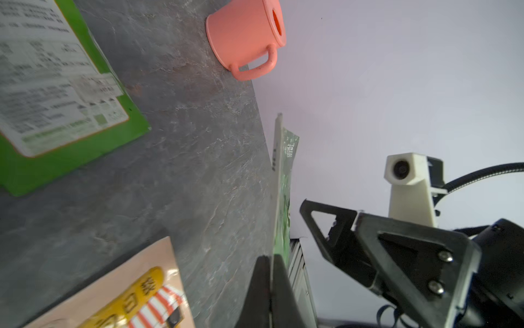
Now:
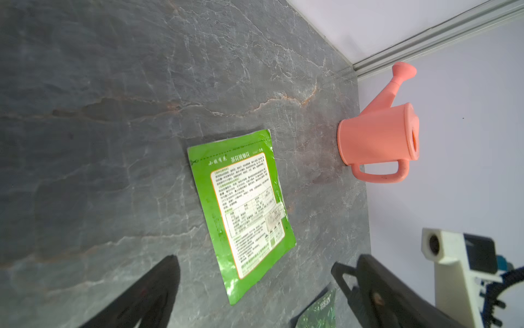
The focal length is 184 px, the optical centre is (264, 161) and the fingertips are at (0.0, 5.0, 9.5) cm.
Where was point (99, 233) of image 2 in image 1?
out of view
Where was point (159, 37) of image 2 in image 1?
out of view
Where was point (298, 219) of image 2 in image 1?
[154, 106]
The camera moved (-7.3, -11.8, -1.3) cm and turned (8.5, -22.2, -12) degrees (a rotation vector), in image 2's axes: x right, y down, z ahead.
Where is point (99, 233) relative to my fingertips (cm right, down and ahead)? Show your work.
Match in image 1: out of view, so can't triangulate
Estimated depth ≈ 12.0 cm
Right of the camera ≈ -10.8 cm
Down from the camera ≈ 4.4 cm
From the fingertips = (right, down, depth) - fingertips = (-10.8, 4.4, 12.0) - (0.0, 5.0, 9.5) = (-10.8, -0.6, 2.5) cm
Between the fingers? no
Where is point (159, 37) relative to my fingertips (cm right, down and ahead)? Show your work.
Match in image 1: out of view, so can't triangulate
Estimated depth ≈ 15.6 cm
Right of the camera ≈ -8.9 cm
Down from the camera ≈ -9.9 cm
From the fingertips = (right, down, depth) - fingertips = (-8.9, -9.9, 15.6) - (0.0, 5.0, 9.5) = (-8.9, -14.9, 6.1) cm
Between the fingers? no
